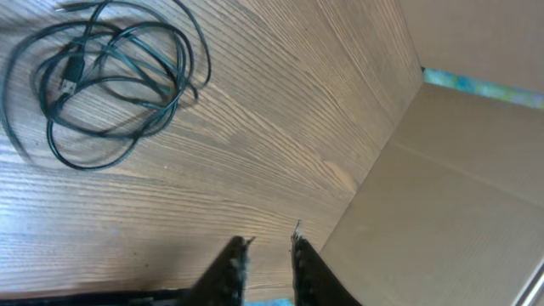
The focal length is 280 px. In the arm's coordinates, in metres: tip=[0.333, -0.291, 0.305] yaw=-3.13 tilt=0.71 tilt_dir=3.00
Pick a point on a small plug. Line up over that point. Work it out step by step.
Small plug: at (72, 73)
Where the gripper would land: (85, 67)
Gap right in the image ≈ -0.013 m
Gap up in the image ≈ -0.004 m
Image right, in the arm's axes = (cos(yaw), sin(yaw)) = (cos(-3.13), sin(-3.13)) = (-1.000, -0.012)
Image up, in the arm's axes = (-sin(yaw), cos(yaw)) = (0.012, -1.000)
Move = gap right · image right + gap up · image up = -0.013 · (-1.000, -0.012) + (-0.004) · (0.012, -1.000) = (0.013, 0.004) m
New position = tip + move = (0.333, -0.291) + (0.013, 0.004) = (0.346, -0.287) m
Distance to move = √(0.013² + 0.004²) = 0.014 m
Lined up before the move (within 0.02 m)? 0.014 < 0.02, so yes
